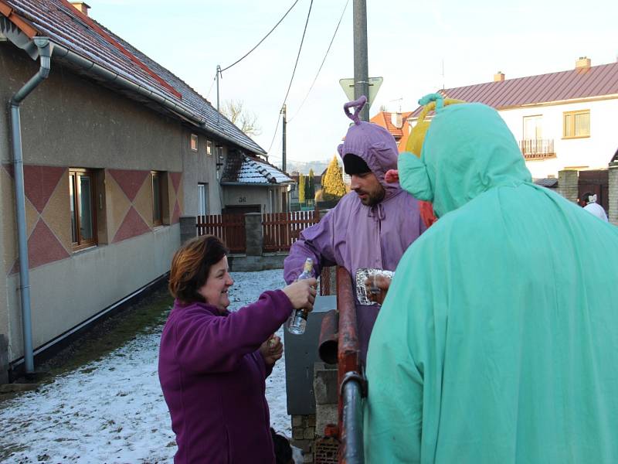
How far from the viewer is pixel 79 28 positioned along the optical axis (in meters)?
9.99

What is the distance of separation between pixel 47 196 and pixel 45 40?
1981 millimetres

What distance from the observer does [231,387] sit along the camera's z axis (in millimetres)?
2184

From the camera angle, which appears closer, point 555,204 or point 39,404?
point 555,204

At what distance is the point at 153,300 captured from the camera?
36.3ft

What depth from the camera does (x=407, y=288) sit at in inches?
51.0

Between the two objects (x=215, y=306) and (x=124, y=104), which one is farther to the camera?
(x=124, y=104)

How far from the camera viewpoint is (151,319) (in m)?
9.45

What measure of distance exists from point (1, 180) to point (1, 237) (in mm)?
589

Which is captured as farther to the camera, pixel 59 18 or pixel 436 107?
pixel 59 18

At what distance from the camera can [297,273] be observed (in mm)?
2768

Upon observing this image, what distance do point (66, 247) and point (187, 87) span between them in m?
16.0

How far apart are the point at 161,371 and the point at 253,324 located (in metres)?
0.45

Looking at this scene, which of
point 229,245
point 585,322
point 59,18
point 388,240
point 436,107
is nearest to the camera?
point 585,322

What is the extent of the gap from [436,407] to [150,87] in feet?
29.7

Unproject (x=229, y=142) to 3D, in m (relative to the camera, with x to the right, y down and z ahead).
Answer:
(-2.67, -3.00, 19.38)

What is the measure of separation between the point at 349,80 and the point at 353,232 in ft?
17.3

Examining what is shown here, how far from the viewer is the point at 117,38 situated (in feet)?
54.6

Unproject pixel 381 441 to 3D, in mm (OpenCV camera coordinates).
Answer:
(166, 479, 1319)

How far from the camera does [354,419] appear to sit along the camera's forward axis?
4.41 ft

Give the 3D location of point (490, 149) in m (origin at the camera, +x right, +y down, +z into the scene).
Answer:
(0.44, -0.20, 1.38)

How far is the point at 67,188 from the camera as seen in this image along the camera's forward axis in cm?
757

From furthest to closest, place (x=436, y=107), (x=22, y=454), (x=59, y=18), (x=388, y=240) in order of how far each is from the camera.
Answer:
(x=59, y=18) > (x=22, y=454) > (x=388, y=240) > (x=436, y=107)
